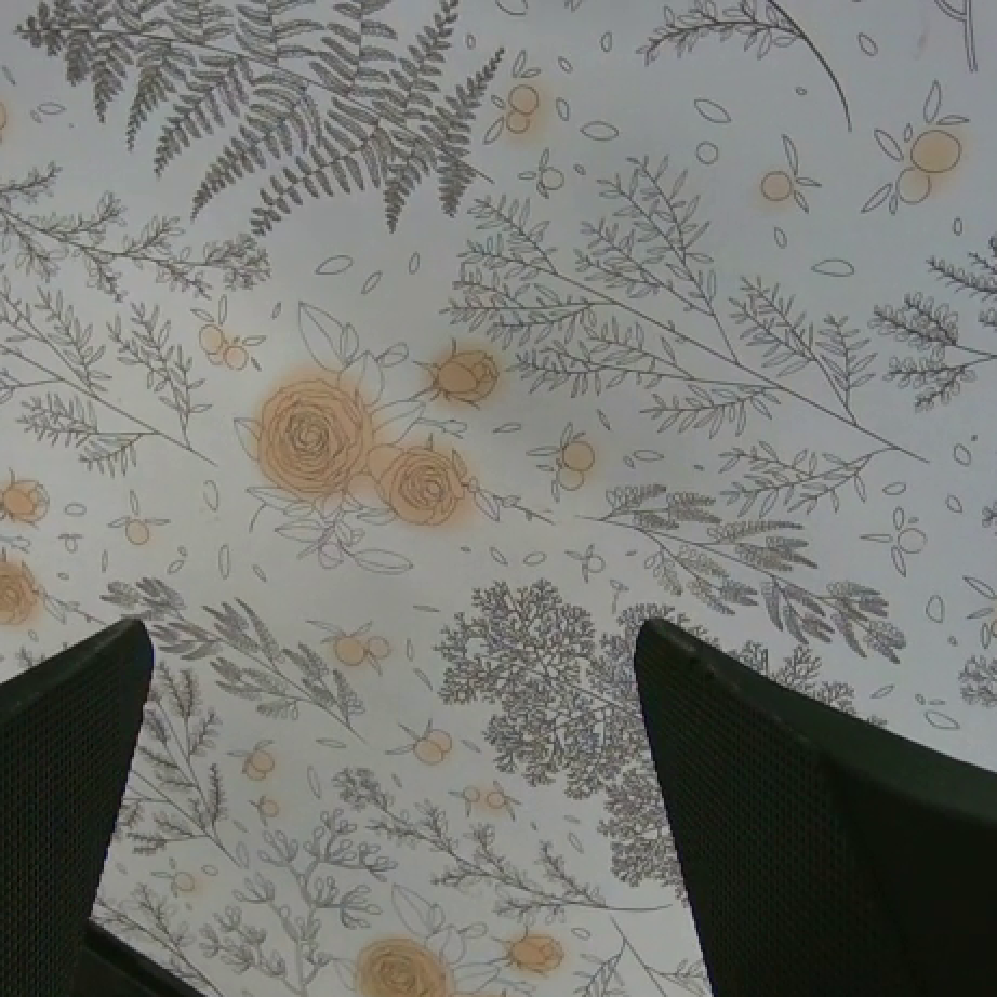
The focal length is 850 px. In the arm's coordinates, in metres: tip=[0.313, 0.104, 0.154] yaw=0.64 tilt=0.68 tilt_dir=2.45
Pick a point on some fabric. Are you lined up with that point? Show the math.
Fabric: pixel (390, 351)
Going straight down, the gripper lands at: (474, 495)
Error right in the image ≈ -0.028 m
Error up in the image ≈ 0.047 m
Image right, in the arm's axes = (cos(yaw), sin(yaw)) = (cos(0.64), sin(0.64)) = (0.802, 0.597)
Image up, in the arm's axes = (-sin(yaw), cos(yaw)) = (-0.597, 0.802)
Move = error right * image right + error up * image up = -0.028 * (0.802, 0.597) + 0.047 * (-0.597, 0.802) = (-0.051, 0.021) m
Goal = tip + move = (0.313, 0.104) + (-0.051, 0.021) = (0.262, 0.125) m
Distance to move = sqrt((-0.051)^2 + 0.021^2) = 0.055 m
Lined up (within 0.02 m)? 0.055 >= 0.02, so no
